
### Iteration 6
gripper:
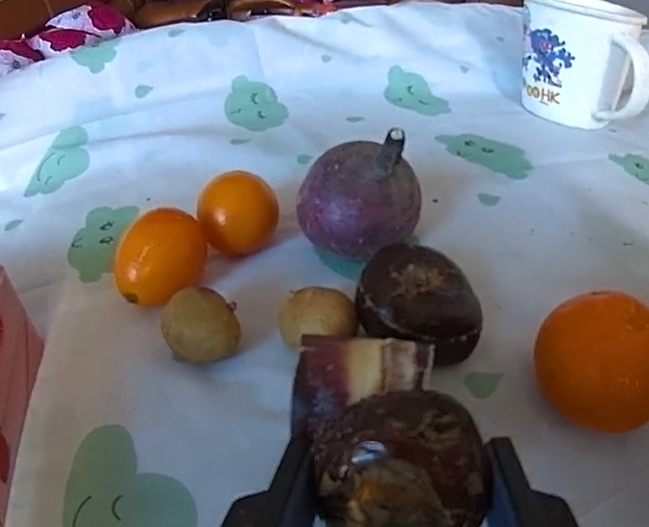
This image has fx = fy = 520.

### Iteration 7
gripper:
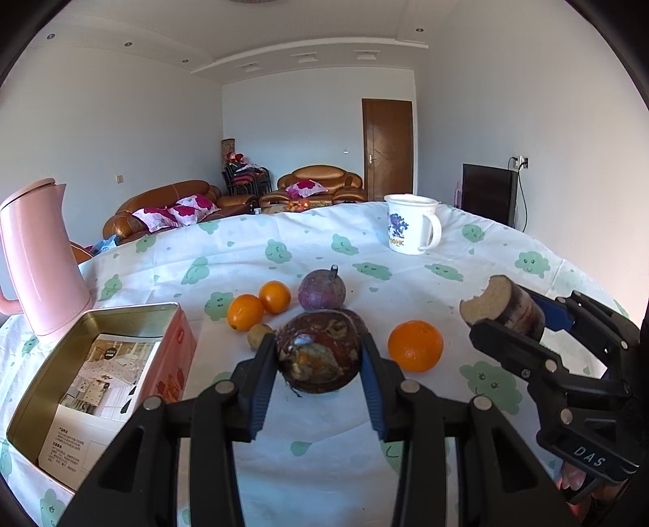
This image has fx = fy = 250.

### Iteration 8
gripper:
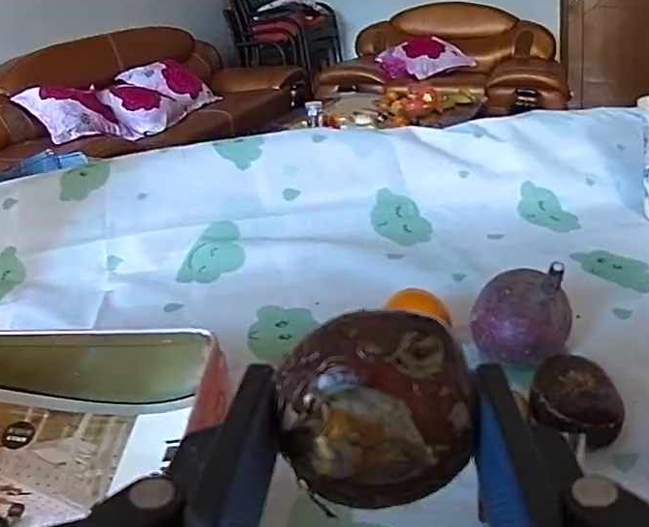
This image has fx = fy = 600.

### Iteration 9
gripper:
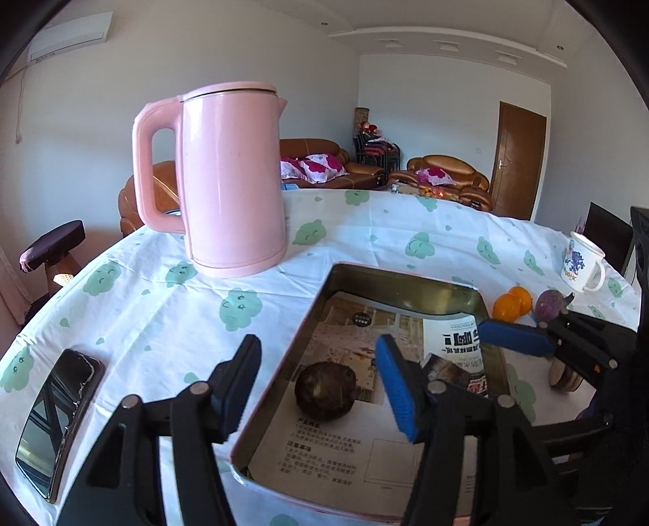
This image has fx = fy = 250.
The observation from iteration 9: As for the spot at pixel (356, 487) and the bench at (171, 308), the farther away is the bench at (171, 308).
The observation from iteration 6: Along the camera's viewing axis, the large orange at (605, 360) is 5.0 inches out.
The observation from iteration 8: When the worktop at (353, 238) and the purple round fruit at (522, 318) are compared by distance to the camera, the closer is the purple round fruit.
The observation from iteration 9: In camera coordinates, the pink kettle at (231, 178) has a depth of 9.6 inches.
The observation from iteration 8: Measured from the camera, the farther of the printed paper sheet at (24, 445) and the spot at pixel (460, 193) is the spot at pixel (460, 193).
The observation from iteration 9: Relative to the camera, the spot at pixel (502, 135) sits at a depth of 105.8 inches.
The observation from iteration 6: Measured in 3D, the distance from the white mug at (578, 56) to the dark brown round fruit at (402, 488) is 13.1 inches.
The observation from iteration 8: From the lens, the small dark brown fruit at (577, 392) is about 8.8 inches away.
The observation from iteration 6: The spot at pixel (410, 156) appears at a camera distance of 11.6 inches.
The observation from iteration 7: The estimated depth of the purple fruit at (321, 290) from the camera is 9.8 inches.
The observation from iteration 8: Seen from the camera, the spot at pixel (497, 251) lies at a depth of 15.9 inches.
